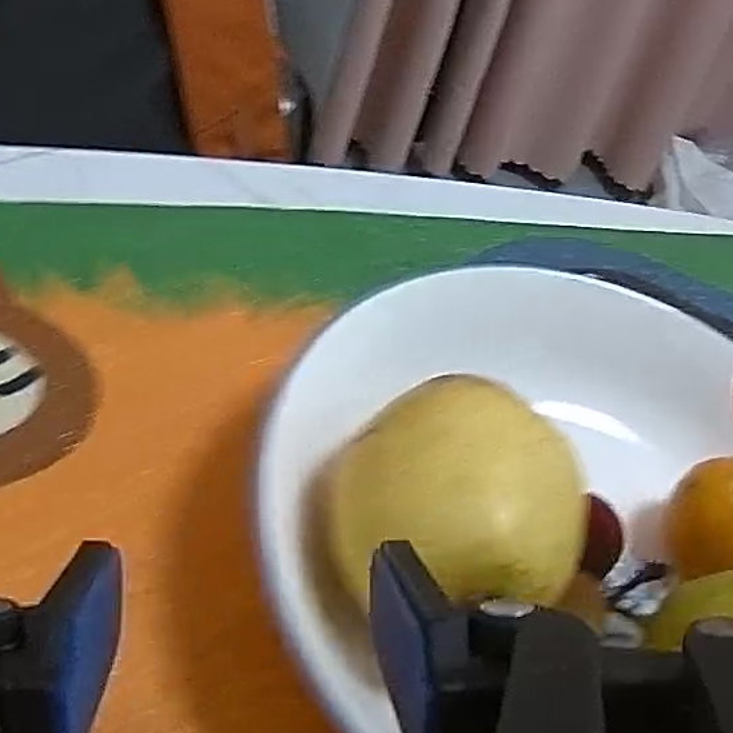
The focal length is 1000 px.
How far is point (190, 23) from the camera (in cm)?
57.2
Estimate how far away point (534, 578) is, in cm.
20.4
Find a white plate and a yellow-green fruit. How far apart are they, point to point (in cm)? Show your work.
White plate: at (634, 381), depth ≈ 31.3 cm
Yellow-green fruit: at (457, 471), depth ≈ 21.1 cm
Offset across the image ≈ 8.4 cm
Depth offset = 31.3 - 21.1 = 10.2 cm
Distance = √(offset across the image² + depth offset²) = √(8.4² + 10.2²) = 13.2 cm
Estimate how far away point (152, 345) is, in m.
0.32
